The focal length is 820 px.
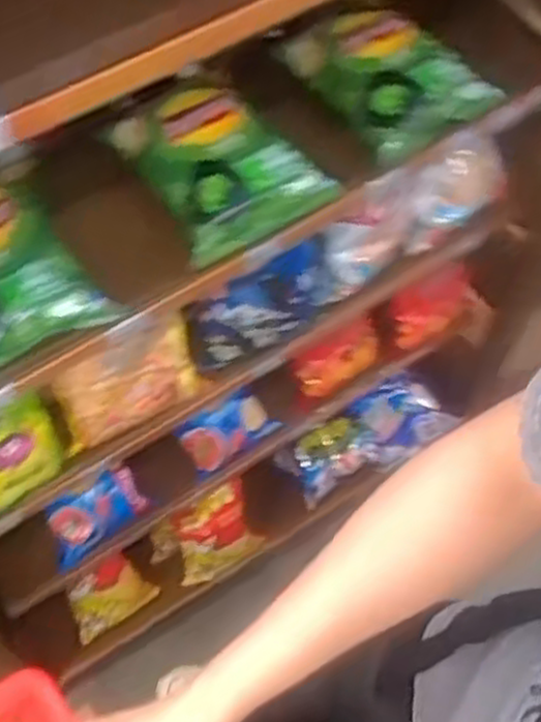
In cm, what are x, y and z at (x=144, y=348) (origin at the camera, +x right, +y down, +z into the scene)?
(-14.6, -1.2, 96.8)

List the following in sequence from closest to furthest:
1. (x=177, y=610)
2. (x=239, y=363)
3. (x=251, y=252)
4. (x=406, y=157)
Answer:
1. (x=251, y=252)
2. (x=406, y=157)
3. (x=239, y=363)
4. (x=177, y=610)

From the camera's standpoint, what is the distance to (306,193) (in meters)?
0.920

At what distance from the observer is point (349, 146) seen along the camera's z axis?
1.153m

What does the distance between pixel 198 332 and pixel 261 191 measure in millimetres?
225

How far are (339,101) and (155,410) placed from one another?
1.427ft

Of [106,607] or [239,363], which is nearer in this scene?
[239,363]

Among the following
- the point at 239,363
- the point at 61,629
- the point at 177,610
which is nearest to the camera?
the point at 239,363

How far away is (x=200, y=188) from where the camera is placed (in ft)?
2.958

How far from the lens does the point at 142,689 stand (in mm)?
1609

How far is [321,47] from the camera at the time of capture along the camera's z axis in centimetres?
108.2

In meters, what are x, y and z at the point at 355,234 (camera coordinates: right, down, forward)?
(0.116, -0.168, 1.154)

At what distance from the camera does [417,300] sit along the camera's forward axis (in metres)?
1.422

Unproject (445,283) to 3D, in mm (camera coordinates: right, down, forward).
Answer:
(301, -127, 1436)

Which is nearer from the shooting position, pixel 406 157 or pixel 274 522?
pixel 406 157

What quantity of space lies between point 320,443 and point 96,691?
678 mm

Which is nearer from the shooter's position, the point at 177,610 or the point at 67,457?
the point at 67,457

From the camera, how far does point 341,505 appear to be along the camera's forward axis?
5.296 feet

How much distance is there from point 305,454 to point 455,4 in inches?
30.99

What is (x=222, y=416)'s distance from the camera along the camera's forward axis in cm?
129.6

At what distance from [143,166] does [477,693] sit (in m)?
0.651

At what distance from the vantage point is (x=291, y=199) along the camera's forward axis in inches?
36.01

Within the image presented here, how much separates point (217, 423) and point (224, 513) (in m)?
0.245
